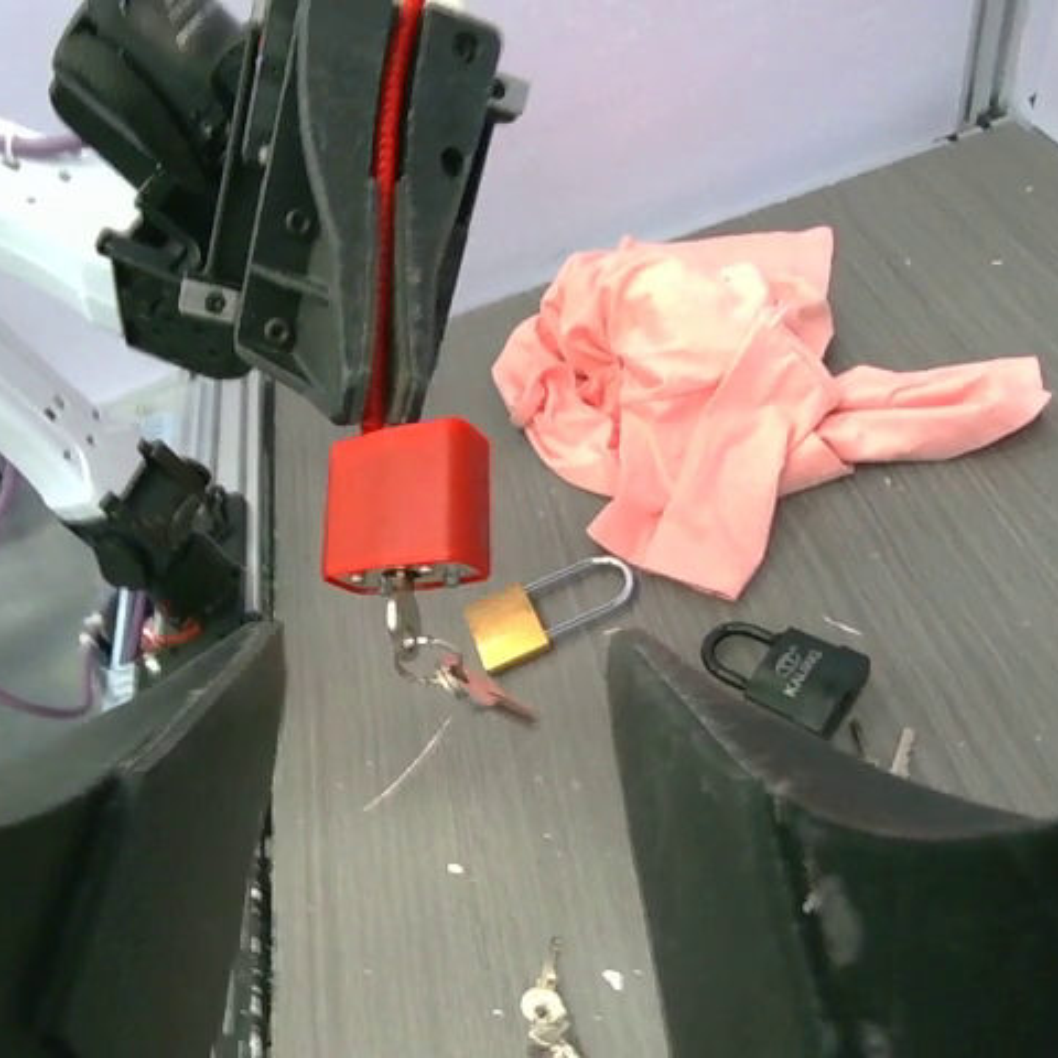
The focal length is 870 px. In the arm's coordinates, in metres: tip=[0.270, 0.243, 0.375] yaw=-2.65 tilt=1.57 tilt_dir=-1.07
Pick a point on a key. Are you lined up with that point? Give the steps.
Key: at (406, 616)
Spot straight below the gripper: (652, 1037)
Offset right in the image ≈ -0.014 m
Offset up in the image ≈ 0.020 m
Image right, in the arm's axes = (cos(yaw), sin(yaw)) = (cos(-2.65), sin(-2.65)) = (-0.882, -0.472)
Image up, in the arm's axes = (-sin(yaw), cos(yaw)) = (0.472, -0.882)
Move = offset right × image right + offset up × image up = -0.014 × (-0.882, -0.472) + 0.020 × (0.472, -0.882) = (0.022, -0.011) m
Goal = tip + move = (0.270, 0.243) + (0.022, -0.011) = (0.292, 0.232) m
Distance to move = √(0.022² + (-0.011)²) = 0.025 m
Lined up (within 0.02 m)? 0.025 ≥ 0.02, so no
